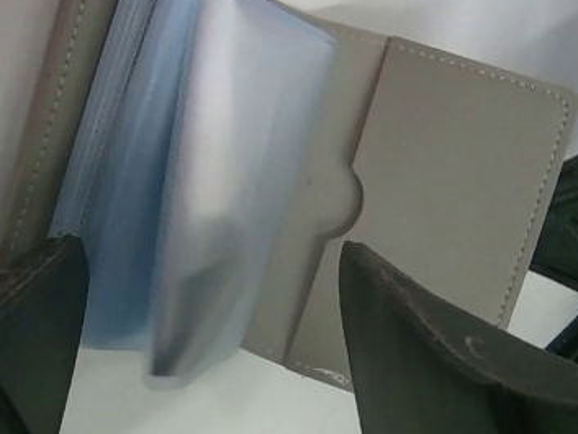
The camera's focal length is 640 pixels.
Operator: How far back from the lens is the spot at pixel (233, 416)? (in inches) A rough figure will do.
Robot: 9
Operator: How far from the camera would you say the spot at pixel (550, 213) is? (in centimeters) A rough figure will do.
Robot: 22
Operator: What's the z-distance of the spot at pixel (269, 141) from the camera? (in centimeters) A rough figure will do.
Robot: 17
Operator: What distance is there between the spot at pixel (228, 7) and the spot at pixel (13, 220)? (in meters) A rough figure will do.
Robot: 0.07
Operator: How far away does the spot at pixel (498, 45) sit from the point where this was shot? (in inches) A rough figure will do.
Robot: 10
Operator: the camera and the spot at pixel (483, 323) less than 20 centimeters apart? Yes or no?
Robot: yes
